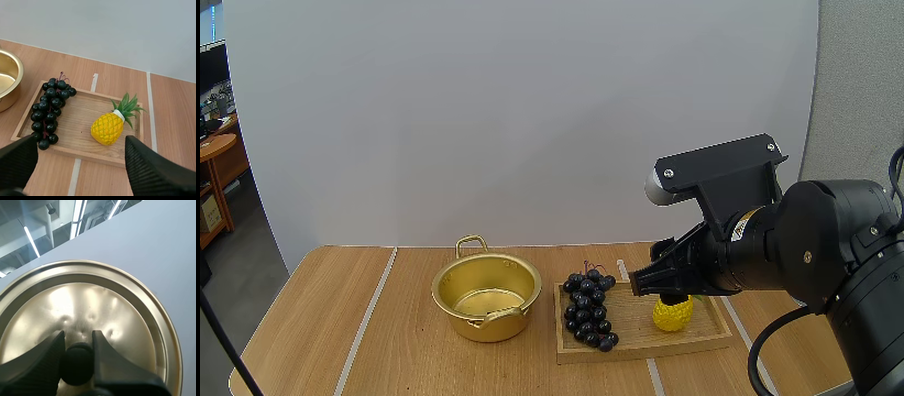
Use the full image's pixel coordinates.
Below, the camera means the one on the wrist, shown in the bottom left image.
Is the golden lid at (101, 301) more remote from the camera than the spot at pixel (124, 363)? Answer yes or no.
yes
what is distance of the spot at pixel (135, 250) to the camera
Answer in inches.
about 9.5 in
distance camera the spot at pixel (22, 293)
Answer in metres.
about 0.139 m
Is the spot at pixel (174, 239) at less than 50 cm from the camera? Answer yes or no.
yes
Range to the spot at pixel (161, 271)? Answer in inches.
about 10.0 in
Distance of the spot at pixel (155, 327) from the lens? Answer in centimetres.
about 14.3 cm
